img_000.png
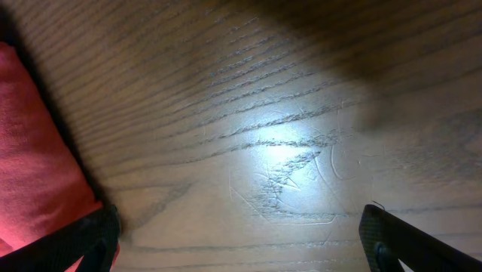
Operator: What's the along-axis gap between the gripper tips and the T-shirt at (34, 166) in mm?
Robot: 55
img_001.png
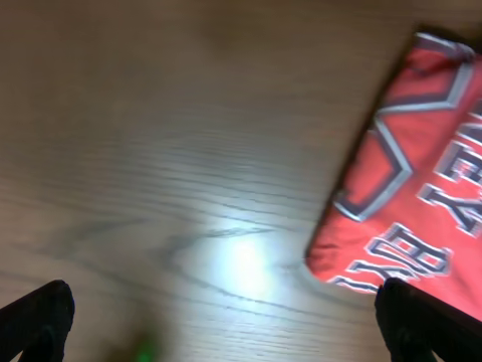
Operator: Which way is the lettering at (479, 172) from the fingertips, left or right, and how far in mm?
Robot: 151 to the right
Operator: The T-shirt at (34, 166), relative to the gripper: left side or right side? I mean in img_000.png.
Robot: left
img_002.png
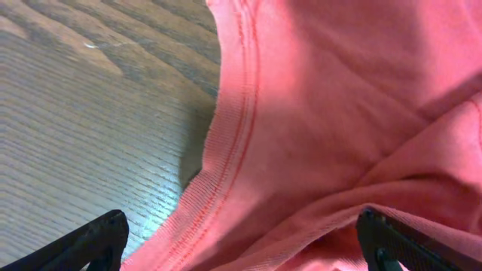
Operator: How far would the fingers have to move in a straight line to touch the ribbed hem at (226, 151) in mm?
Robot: 49
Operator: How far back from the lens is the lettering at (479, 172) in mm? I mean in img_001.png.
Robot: 191
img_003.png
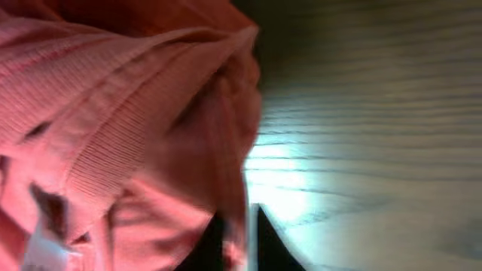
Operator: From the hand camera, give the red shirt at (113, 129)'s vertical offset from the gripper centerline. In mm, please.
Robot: 42 up
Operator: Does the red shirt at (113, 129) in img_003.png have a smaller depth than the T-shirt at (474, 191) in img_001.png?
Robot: Yes
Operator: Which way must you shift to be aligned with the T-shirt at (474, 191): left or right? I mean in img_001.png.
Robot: right
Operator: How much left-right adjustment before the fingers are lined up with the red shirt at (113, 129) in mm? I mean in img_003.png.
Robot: 38 to the left
